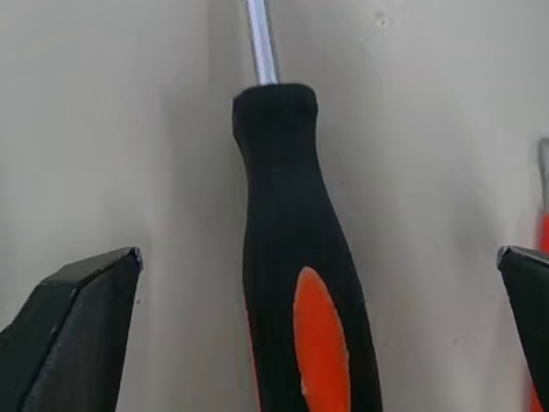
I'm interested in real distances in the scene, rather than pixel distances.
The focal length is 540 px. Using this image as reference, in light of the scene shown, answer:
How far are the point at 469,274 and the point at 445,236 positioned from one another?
0.010 metres

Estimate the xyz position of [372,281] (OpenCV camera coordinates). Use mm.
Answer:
(22, 17, 120)

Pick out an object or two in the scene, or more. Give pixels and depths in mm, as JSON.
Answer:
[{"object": "black-orange handled screwdriver", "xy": [306, 321], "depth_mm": 99}]

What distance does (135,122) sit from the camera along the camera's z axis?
12.7cm

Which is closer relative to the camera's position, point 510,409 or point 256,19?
point 510,409

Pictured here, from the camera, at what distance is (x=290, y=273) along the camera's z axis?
0.333ft

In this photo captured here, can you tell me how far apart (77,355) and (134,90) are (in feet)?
0.250

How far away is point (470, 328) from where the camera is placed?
0.118m

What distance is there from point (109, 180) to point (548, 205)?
0.101m

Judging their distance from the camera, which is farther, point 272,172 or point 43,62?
point 43,62

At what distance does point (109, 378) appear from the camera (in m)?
0.084

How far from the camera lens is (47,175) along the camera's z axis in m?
0.124

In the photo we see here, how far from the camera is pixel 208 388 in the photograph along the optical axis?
0.369 feet

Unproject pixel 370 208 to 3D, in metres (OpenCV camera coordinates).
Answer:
(0.022, 0.001, 0.125)

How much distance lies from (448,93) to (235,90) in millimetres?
51

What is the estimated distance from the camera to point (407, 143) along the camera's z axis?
0.422 ft

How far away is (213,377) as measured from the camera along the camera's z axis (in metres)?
0.113
